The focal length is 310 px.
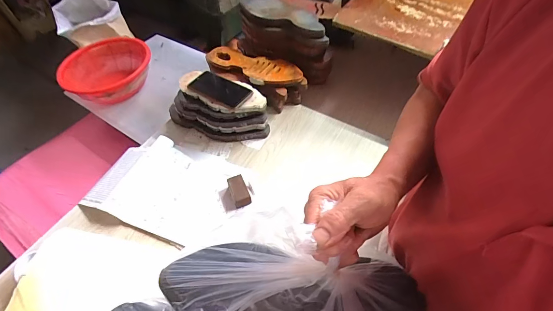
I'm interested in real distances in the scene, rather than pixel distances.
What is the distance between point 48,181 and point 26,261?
902 mm

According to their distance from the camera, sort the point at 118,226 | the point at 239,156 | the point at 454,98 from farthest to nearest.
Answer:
1. the point at 239,156
2. the point at 118,226
3. the point at 454,98

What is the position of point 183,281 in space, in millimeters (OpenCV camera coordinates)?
(-110, 148, 361)

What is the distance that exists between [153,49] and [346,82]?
1133mm

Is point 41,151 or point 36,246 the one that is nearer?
point 36,246

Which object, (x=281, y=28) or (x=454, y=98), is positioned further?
(x=281, y=28)

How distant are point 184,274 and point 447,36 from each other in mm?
728

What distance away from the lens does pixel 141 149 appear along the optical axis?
807 mm

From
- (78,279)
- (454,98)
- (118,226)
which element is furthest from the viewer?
(118,226)

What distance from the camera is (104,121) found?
1443 millimetres

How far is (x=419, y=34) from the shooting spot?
716mm

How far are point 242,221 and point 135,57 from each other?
124.0 cm

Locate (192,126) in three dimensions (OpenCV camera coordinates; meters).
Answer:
(-0.230, -0.079, 0.840)

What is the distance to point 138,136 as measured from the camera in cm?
126.6

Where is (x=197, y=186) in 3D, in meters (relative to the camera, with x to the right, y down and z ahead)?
(-0.189, 0.075, 0.739)

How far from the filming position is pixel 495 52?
24.5 centimetres

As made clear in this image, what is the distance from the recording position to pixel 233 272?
0.346 meters

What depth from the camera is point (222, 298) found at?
34.4 cm

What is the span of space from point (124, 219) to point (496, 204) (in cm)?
69.7

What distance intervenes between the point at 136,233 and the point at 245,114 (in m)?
0.366

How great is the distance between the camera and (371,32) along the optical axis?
0.744 metres

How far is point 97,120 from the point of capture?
4.857 ft

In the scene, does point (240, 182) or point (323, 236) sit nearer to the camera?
point (323, 236)
